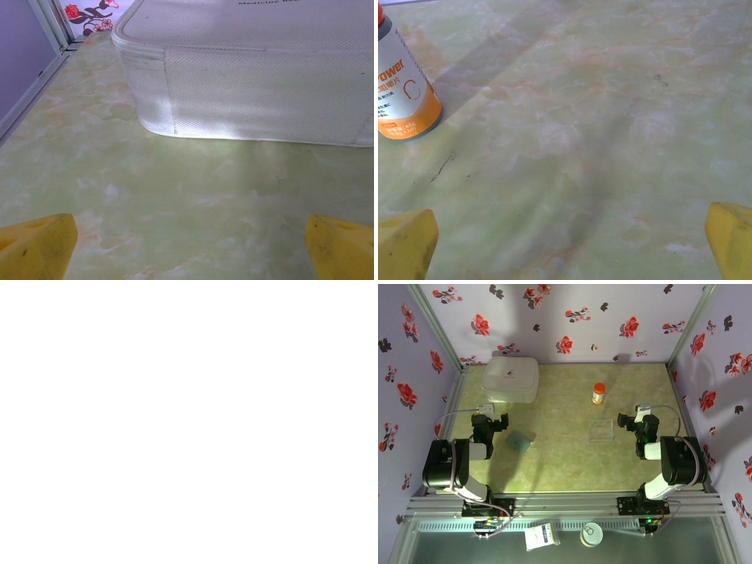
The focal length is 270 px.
Query: Say how the jaws should travel, in their own frame, to arrive at the orange-capped bottle at [384, 76]. Roughly is fine.
Result: 122 mm left, 20 mm up, 103 mm forward.
